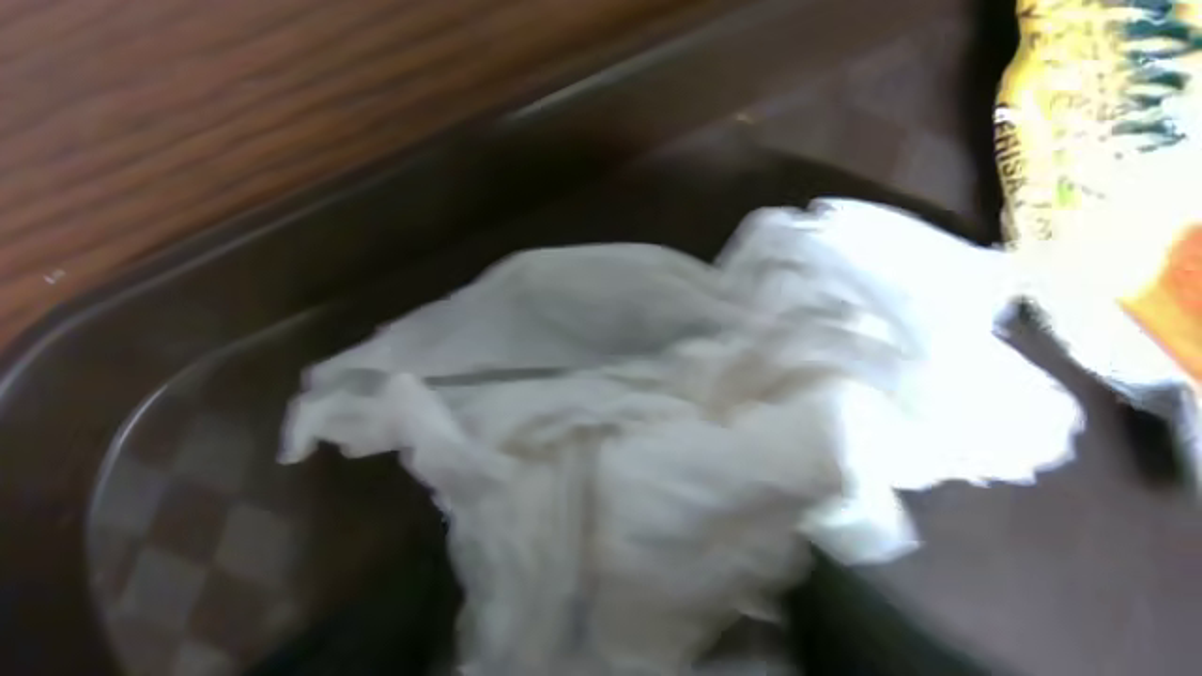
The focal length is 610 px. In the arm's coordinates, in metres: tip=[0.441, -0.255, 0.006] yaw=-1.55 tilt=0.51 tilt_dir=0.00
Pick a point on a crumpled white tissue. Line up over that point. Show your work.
Crumpled white tissue: at (678, 414)
Going straight down, the gripper lands at: (599, 553)
Error right in the image ≈ 0.010 m
Error up in the image ≈ 0.023 m
Image right, in the arm's axes = (cos(yaw), sin(yaw)) = (cos(-1.55), sin(-1.55)) = (0.021, -1.000)
Image up, in the arm's axes = (-sin(yaw), cos(yaw)) = (1.000, 0.021)
Move = error right × image right + error up × image up = 0.010 × (0.021, -1.000) + 0.023 × (1.000, 0.021) = (0.023, -0.010) m
Goal = tip + move = (0.441, -0.255) + (0.023, -0.010) = (0.464, -0.265) m
Distance to move = √(0.023² + (-0.010)²) = 0.025 m
Lined up to begin with (within 0.02 m)? 0.025 ≥ 0.02, so no
